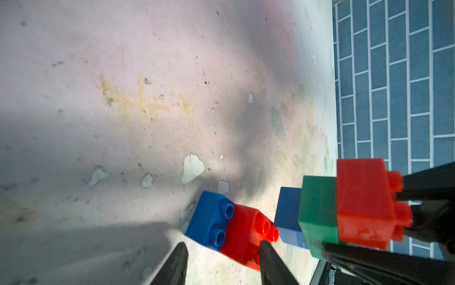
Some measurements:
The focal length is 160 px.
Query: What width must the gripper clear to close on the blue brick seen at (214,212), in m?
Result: About 0.023 m.
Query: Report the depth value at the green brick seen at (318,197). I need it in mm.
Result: About 101 mm.
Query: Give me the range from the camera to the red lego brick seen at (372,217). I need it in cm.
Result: About 7.8 cm.
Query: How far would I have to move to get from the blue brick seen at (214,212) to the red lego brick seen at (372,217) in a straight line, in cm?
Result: About 8.2 cm.
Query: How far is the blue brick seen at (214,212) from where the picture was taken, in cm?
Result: About 10.0 cm.
